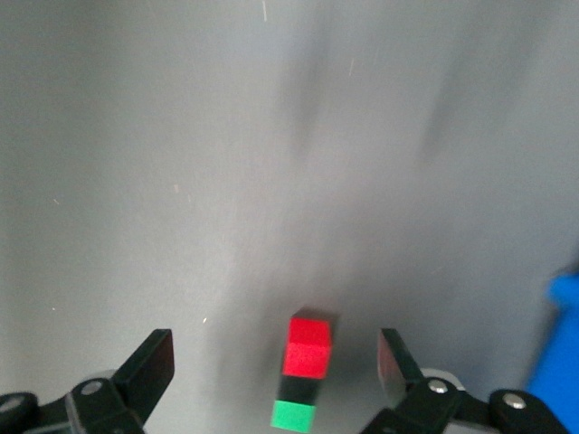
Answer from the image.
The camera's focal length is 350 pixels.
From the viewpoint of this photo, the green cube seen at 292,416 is 11.4 inches away.
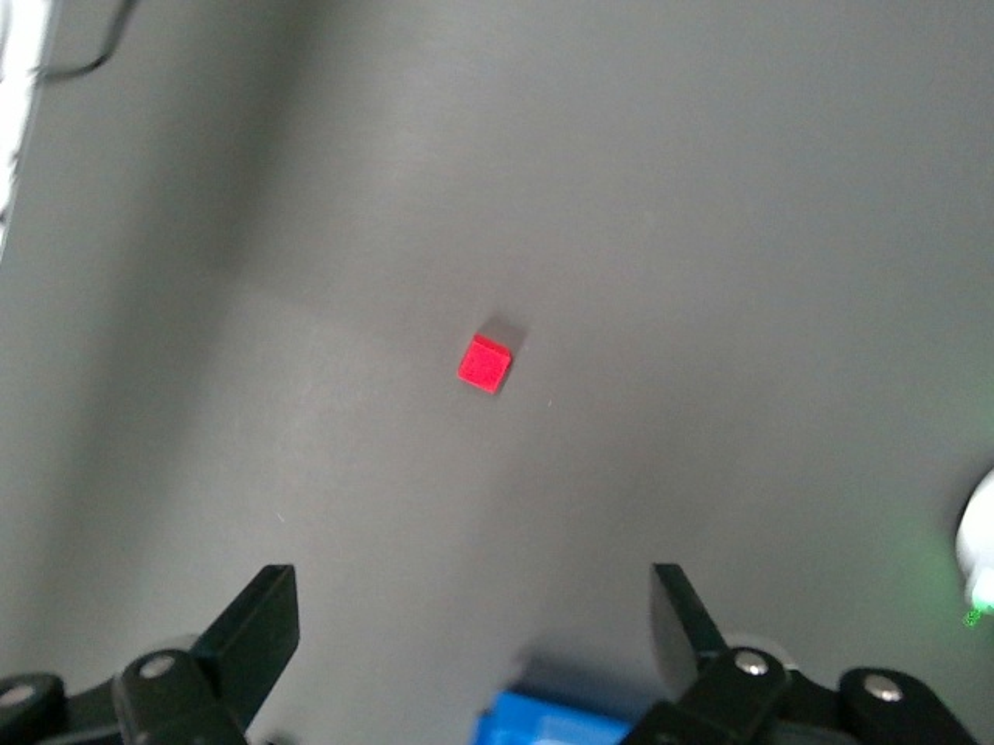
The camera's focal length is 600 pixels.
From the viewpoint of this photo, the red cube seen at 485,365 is 21.3 inches away.
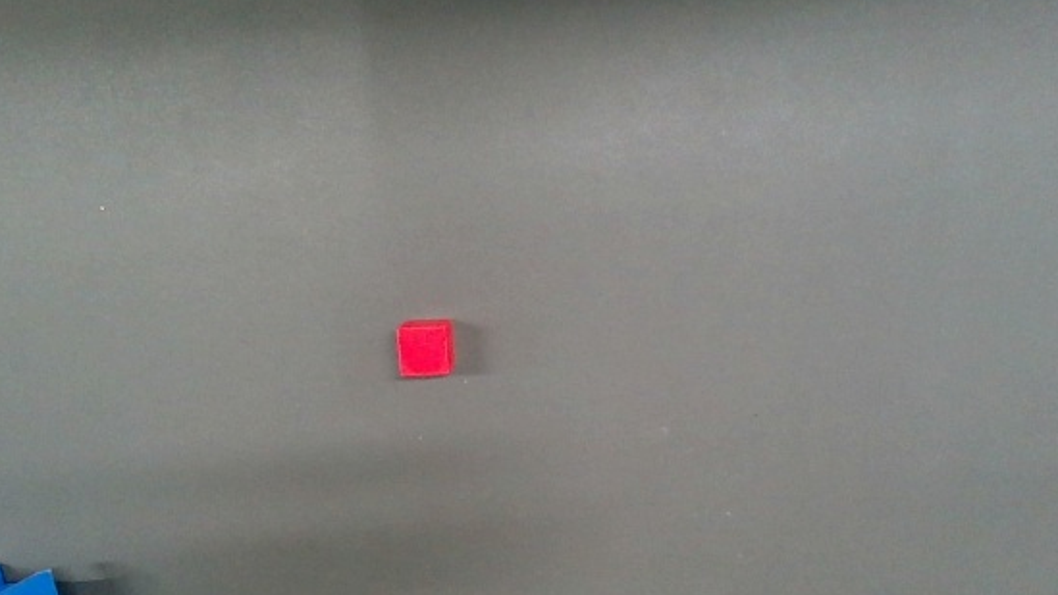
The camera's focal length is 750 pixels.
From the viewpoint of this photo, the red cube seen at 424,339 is 21.8 inches away.
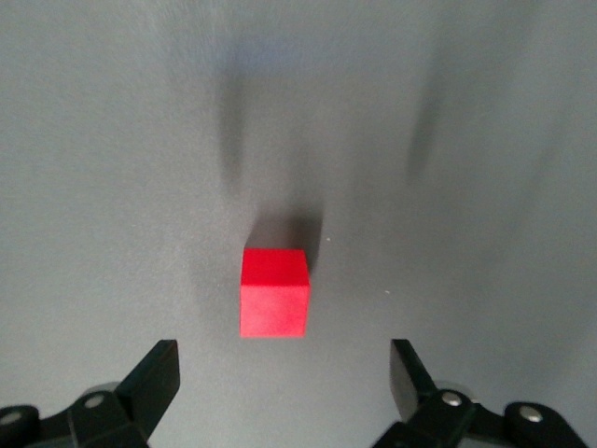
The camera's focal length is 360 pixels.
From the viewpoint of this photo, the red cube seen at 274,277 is 7.0 inches away.
